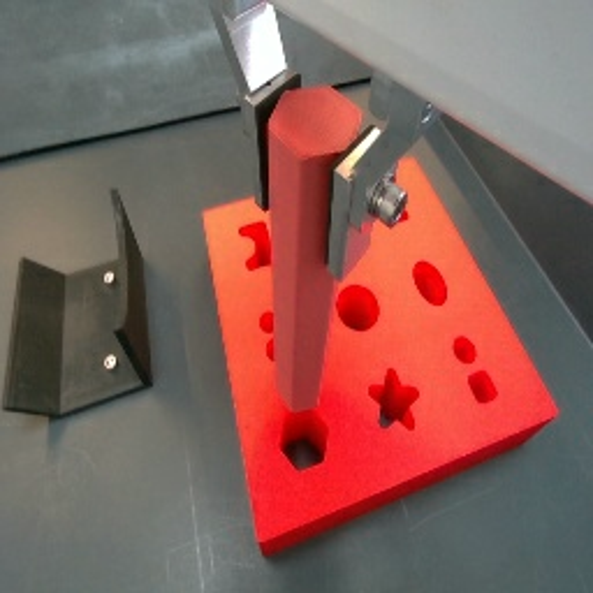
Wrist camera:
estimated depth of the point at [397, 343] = 28.9 centimetres.
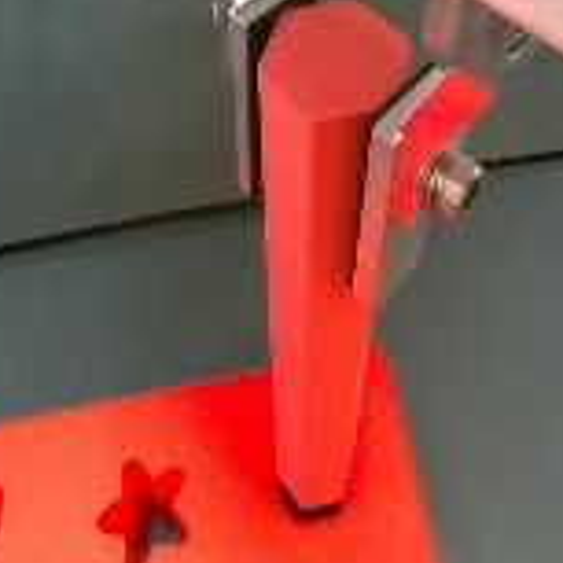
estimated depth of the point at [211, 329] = 33.7 centimetres.
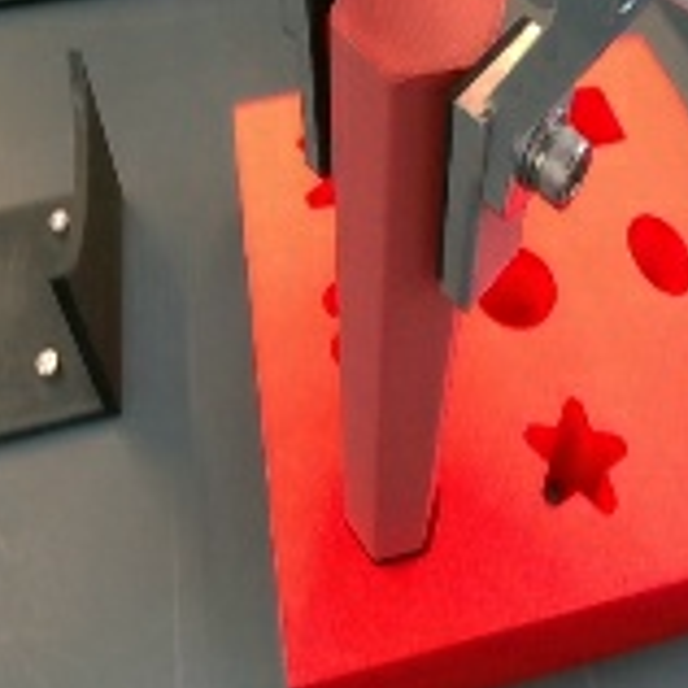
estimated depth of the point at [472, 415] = 26.1 centimetres.
